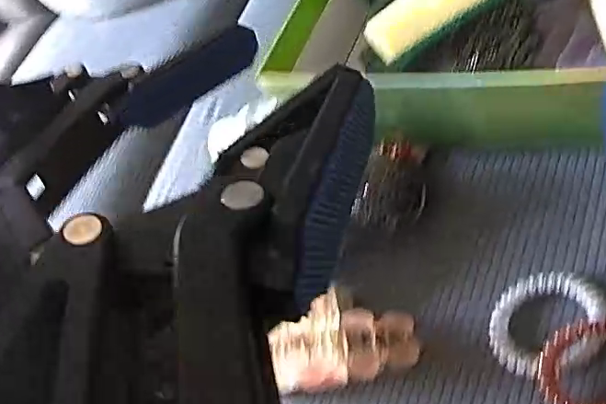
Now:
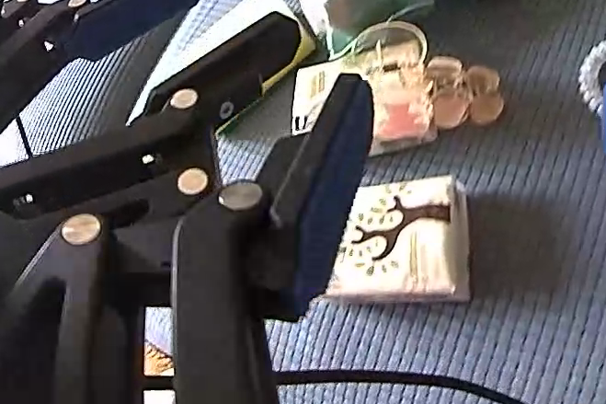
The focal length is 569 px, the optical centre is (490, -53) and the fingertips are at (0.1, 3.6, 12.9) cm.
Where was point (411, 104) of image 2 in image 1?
[327, 365]
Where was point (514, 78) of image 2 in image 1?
[430, 319]
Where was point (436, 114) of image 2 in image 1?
[353, 370]
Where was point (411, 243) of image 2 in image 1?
out of view
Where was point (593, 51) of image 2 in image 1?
[503, 298]
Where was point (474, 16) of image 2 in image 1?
[389, 249]
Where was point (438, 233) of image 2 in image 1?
out of view
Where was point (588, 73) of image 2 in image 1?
[498, 323]
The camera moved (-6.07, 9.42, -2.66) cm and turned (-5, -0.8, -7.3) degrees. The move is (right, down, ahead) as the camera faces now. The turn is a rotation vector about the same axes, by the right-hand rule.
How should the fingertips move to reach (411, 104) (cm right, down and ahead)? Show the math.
Same point in image 1: (327, 365)
Lens distortion: too large to triangulate
Depth by eye ≈ 24.5 cm
Right of the camera ≈ -3.5 cm
Down from the camera ≈ 7.0 cm
Offset = (right, down, depth) - fingertips = (-3.5, 7.0, 24.5) - (0.1, 3.6, 12.9) = (-3.6, 3.4, 11.6) cm
If I closed now, would that point be between the fingertips? no
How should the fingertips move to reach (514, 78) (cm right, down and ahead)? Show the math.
Same point in image 1: (430, 319)
Lens distortion: too large to triangulate
Depth by eye ≈ 28.4 cm
Right of the camera ≈ 1.2 cm
Down from the camera ≈ 6.7 cm
Offset = (right, down, depth) - fingertips = (1.2, 6.7, 28.4) - (0.1, 3.6, 12.9) = (1.1, 3.1, 15.5) cm
If I closed now, would that point be between the fingertips? no
